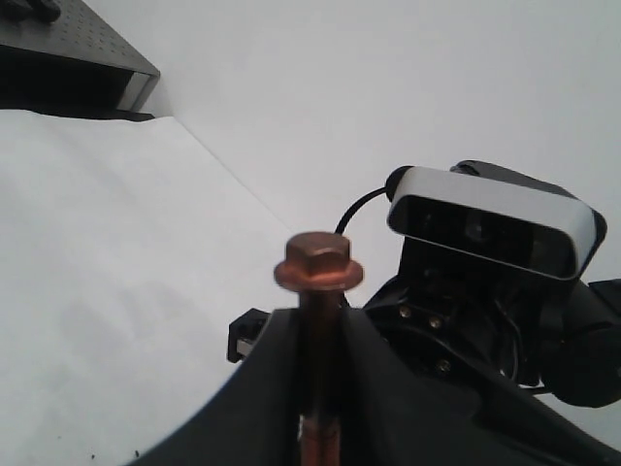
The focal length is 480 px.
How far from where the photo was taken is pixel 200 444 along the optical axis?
6.4cm

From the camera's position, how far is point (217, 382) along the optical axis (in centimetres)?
41.9

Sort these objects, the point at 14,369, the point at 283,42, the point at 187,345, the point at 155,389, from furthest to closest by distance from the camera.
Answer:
the point at 283,42 → the point at 187,345 → the point at 155,389 → the point at 14,369

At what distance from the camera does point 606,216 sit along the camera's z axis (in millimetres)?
636

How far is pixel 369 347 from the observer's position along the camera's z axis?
0.093m

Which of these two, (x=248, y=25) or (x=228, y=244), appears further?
(x=248, y=25)

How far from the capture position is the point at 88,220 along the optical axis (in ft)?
1.564

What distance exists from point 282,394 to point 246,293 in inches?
19.12

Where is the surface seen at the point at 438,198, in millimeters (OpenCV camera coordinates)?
(48, -5, 180)

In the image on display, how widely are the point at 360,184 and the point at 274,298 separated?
23.8cm

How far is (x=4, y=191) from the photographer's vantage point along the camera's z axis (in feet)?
1.416

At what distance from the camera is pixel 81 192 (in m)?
0.504

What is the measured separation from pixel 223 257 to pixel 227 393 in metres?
0.515

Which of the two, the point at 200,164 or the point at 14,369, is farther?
the point at 200,164

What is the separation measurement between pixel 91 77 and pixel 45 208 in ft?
0.997

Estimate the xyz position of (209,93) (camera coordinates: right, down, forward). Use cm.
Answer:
(-16.7, -19.5, 78.8)

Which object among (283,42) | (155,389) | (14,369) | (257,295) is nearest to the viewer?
(14,369)

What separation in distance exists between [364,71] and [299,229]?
26.3 centimetres

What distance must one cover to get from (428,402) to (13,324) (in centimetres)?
35.0

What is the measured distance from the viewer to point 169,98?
0.815 m

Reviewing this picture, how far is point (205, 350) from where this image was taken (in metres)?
0.440

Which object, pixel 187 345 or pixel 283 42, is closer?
pixel 187 345

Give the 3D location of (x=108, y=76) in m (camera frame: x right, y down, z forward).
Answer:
(-0.297, -0.199, 0.707)
